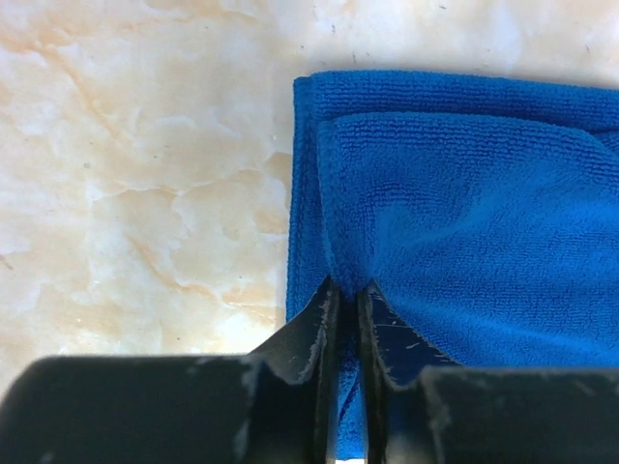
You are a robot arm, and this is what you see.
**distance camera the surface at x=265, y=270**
about 159 mm

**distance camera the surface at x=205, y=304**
about 164 mm

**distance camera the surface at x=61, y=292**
about 160 mm

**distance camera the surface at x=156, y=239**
about 153 mm

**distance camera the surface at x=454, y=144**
about 135 mm

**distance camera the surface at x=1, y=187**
about 145 mm

